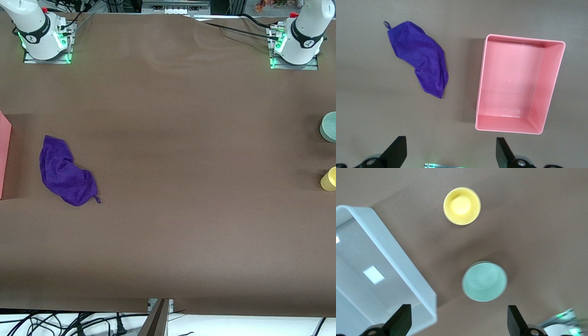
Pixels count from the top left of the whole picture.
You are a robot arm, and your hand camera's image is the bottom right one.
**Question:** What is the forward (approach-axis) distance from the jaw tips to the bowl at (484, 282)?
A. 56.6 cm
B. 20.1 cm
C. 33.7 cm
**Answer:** C

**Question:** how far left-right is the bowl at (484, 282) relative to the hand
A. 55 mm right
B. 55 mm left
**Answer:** A

